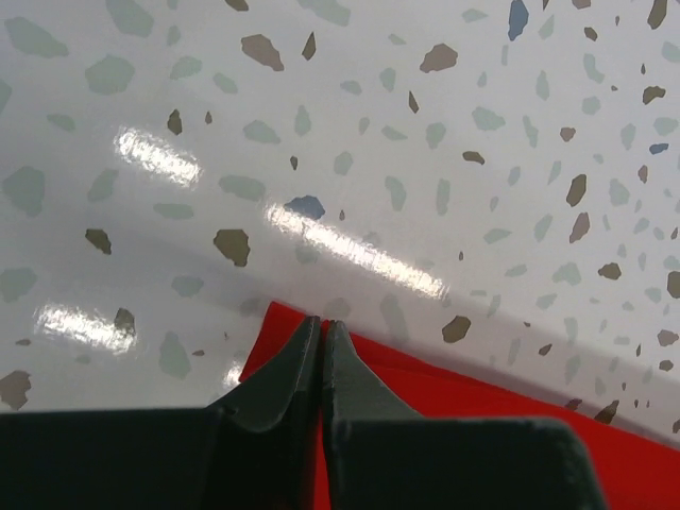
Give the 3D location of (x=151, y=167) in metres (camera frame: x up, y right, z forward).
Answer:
(0.039, -0.085, 0.178)

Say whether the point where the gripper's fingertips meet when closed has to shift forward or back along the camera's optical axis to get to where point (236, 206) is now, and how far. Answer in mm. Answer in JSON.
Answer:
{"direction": "forward", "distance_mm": 43}

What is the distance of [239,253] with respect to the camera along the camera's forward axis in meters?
0.19

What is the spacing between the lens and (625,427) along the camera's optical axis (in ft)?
0.94

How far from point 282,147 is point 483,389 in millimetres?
173

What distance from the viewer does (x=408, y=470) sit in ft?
0.10

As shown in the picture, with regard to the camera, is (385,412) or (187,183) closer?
(385,412)

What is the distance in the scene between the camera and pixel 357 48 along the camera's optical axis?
0.20 meters

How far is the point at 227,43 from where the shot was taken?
18.1cm

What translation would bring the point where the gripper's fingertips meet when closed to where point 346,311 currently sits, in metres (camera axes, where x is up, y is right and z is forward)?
(-0.003, 0.008, 0.066)

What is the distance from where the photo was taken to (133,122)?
0.17 metres

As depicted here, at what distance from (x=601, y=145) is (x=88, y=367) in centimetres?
30.1

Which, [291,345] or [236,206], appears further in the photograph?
[236,206]

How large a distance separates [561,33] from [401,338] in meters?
0.19

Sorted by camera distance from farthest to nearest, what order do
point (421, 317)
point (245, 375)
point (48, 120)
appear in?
point (421, 317), point (245, 375), point (48, 120)

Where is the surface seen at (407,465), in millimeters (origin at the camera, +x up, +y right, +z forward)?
(-16, 5, 31)

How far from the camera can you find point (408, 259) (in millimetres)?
221

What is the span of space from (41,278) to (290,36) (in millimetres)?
151

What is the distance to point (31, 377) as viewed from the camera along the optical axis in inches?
6.88

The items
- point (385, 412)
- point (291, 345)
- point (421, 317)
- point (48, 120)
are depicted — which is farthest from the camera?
point (421, 317)

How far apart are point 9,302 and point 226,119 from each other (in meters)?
0.12

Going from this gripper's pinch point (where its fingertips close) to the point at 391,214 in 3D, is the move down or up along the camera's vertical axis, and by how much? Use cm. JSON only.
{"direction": "up", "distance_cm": 4.7}

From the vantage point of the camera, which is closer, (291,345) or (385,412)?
(385,412)

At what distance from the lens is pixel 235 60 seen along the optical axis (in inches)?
7.20

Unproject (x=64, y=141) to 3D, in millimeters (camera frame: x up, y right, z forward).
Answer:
(48, -116, 167)

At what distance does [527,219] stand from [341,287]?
11.8 centimetres

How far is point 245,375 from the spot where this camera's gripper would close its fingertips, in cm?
7.5
